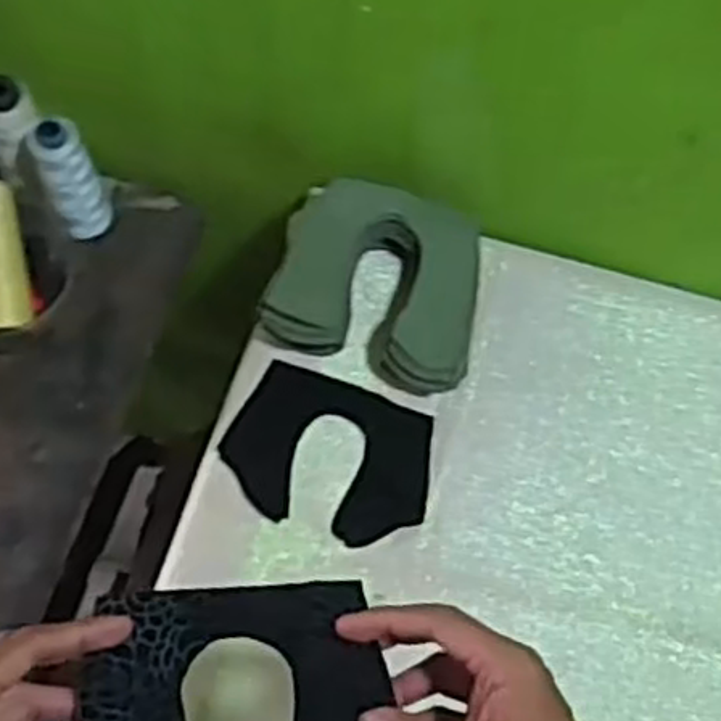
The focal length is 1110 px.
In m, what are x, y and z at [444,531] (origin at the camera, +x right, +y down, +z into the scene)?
(0.062, 0.126, 0.808)

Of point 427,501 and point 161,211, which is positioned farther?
point 161,211

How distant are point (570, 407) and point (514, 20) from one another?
0.964ft

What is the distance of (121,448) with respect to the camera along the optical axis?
1551mm

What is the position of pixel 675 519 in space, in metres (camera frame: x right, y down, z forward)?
(0.234, 0.118, 0.814)

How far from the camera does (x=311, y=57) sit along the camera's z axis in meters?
0.788

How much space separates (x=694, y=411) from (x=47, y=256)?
51.7 cm

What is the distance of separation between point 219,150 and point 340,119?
109 mm

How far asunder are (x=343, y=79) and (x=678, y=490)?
0.387 meters

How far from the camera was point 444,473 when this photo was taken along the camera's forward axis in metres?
0.824

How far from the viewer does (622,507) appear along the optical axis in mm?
819

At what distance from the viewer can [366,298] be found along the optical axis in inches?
34.80

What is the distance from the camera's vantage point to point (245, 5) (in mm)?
756

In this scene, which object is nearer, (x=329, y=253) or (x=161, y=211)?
(x=329, y=253)

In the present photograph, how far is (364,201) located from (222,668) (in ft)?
1.154

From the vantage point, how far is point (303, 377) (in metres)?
0.843

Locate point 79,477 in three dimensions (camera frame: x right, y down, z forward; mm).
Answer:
(-212, 88, 837)

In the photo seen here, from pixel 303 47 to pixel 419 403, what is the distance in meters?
0.270

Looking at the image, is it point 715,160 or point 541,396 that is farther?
point 541,396

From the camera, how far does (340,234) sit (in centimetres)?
82.5

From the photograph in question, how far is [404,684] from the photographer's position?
528 millimetres
